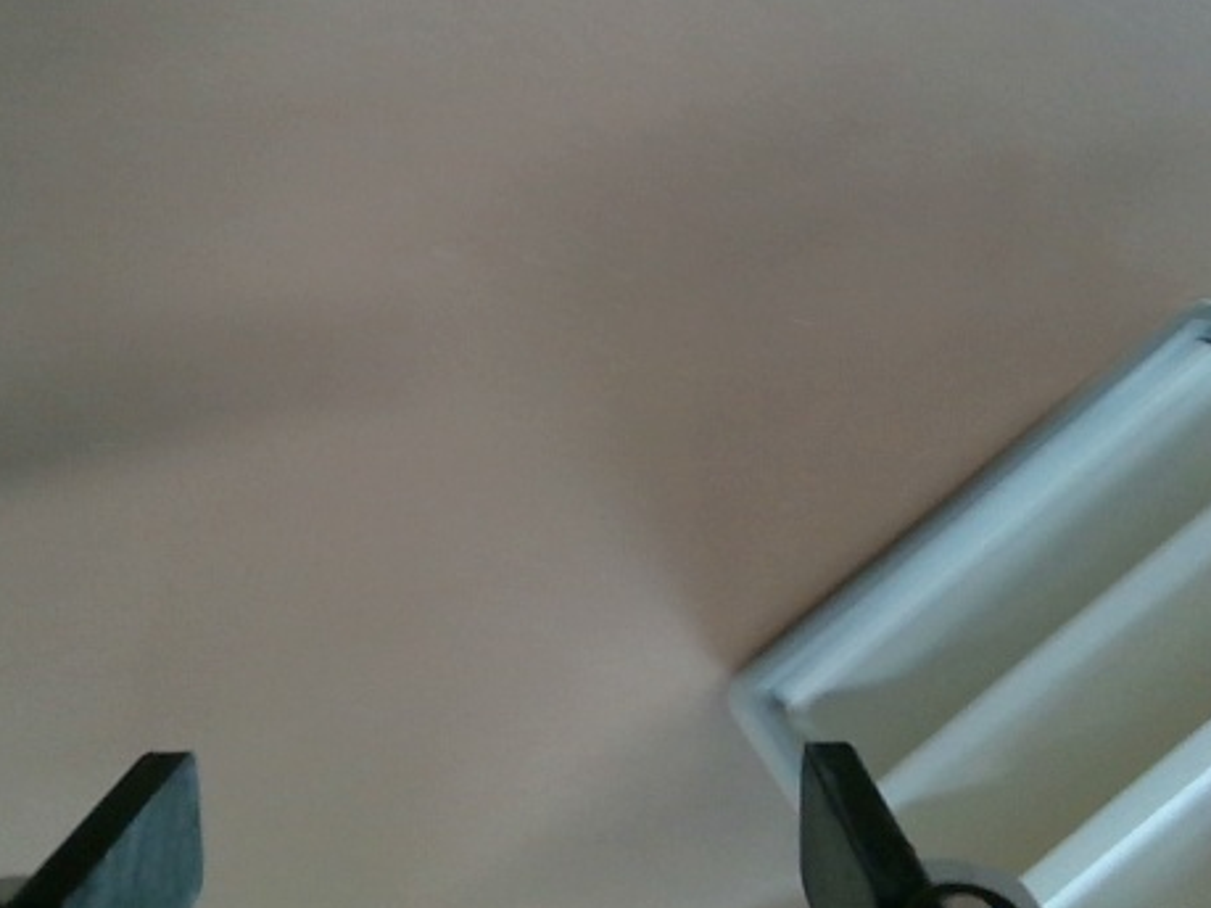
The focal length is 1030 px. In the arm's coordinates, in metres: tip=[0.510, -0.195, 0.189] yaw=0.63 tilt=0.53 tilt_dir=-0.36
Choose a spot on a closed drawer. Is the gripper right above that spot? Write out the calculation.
Closed drawer: at (959, 650)
Going straight down, the gripper lands at: (345, 284)
Gap right in the picture: about 0.242 m
Gap up in the picture: about -0.199 m
Picture right, in the arm's axes = (cos(yaw), sin(yaw)) = (cos(0.63), sin(0.63)) = (0.808, 0.589)
Picture up, in the arm's axes = (-sin(yaw), cos(yaw)) = (-0.589, 0.808)
Move = gap right * picture right + gap up * picture up = 0.242 * (0.808, 0.589) + (-0.199) * (-0.589, 0.808) = (0.313, -0.018) m
Goal = tip + move = (0.510, -0.195) + (0.313, -0.018) = (0.823, -0.213) m
Length of the move = sqrt(0.313^2 + (-0.018)^2) = 0.314 m
Lined up (within 0.02 m)? 0.314 >= 0.02, so no
